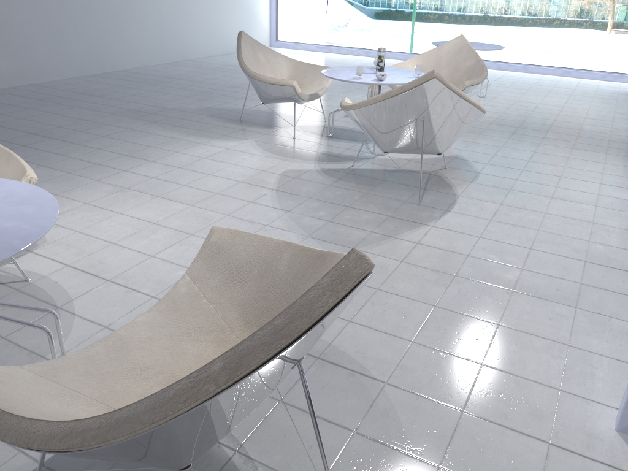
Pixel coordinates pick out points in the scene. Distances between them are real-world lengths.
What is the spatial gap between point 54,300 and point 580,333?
203cm

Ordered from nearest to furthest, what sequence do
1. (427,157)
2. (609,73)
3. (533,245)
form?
1. (533,245)
2. (427,157)
3. (609,73)

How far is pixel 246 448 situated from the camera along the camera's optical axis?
59.1 inches

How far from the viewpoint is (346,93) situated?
20.4 feet

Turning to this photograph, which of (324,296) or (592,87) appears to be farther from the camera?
(592,87)

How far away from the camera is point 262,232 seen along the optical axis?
2.77 m

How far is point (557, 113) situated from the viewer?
5.62m

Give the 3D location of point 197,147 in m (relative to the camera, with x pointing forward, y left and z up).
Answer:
(4.08, 0.88, 0.66)

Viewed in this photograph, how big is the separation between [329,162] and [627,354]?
93.1 inches

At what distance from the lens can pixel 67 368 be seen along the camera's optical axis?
4.24ft

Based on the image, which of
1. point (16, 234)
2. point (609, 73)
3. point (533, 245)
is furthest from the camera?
point (609, 73)

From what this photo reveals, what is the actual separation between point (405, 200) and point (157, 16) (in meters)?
5.77

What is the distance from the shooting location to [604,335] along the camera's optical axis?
205 centimetres

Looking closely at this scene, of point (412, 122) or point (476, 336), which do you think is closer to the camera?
point (476, 336)

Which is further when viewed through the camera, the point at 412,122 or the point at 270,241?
the point at 412,122

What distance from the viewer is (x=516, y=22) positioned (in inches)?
371

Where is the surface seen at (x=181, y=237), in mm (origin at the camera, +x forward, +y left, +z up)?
(2688, 653, -8)

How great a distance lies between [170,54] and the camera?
786cm

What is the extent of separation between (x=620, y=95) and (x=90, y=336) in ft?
22.5

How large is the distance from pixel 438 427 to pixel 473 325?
58 centimetres

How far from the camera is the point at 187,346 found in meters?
1.45

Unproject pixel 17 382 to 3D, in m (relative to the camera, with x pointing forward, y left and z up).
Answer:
(1.15, 0.63, -0.31)

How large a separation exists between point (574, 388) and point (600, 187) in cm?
222
